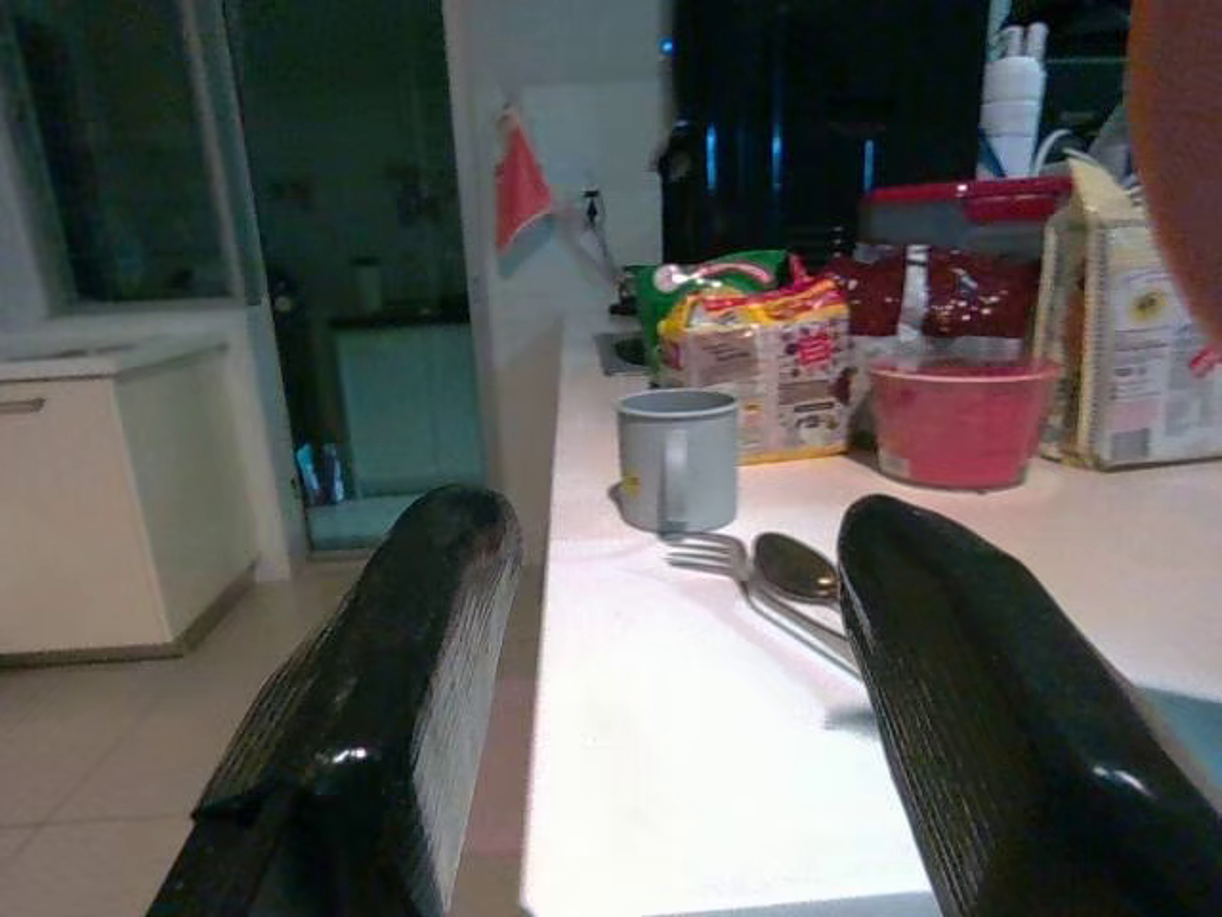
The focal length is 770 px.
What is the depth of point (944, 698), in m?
0.07
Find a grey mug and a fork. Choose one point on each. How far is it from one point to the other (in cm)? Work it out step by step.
Grey mug: pixel (676, 430), depth ≈ 45.5 cm
Fork: pixel (707, 553), depth ≈ 44.3 cm
Difference in the image plane ≈ 7.2 cm
Depth difference = 45.5 − 44.3 = 1.2 cm
Total distance = √(difference in the image plane² + depth difference²) = √(7.2² + 1.2²) = 7.3 cm
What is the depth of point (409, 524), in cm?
8.4
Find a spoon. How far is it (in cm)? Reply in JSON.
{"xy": [791, 564], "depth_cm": 39.6}
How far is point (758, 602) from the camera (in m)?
0.38
